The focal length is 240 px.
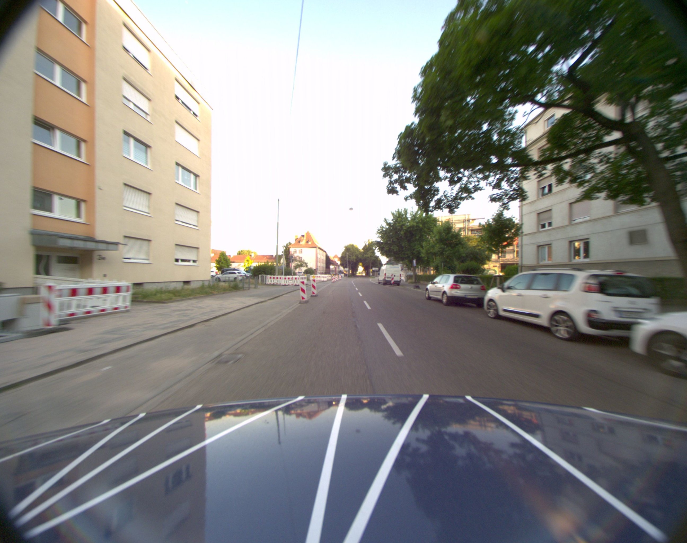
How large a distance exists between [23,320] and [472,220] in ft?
232

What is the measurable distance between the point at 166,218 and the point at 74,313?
27.0 ft

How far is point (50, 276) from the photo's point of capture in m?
10.2

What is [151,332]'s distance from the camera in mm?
6578

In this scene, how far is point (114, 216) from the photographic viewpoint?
12.1m

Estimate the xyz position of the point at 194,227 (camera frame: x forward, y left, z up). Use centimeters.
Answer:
(1813, 1132, 349)

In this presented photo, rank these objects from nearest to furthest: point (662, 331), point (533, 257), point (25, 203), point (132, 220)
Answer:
1. point (662, 331)
2. point (25, 203)
3. point (132, 220)
4. point (533, 257)

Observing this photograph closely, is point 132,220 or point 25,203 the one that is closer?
point 25,203

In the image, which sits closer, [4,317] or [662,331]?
[662,331]

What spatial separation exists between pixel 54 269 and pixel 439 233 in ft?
82.1

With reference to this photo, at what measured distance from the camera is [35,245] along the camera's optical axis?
29.6 ft

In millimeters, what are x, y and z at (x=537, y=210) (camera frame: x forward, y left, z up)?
(22362, -17885, 5879)

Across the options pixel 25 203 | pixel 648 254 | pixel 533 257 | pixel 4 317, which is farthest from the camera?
pixel 533 257

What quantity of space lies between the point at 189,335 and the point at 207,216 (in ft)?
52.1

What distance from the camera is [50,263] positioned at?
10194 mm

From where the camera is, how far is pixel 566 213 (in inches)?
765

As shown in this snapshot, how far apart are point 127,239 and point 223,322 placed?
368 inches

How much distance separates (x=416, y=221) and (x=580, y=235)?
19.6 metres

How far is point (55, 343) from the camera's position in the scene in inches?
219

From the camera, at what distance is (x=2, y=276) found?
8364 millimetres

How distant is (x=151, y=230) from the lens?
14.3m

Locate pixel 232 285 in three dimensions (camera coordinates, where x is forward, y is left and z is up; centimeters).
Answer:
(1941, 904, -91)

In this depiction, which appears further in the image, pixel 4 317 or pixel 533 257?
pixel 533 257
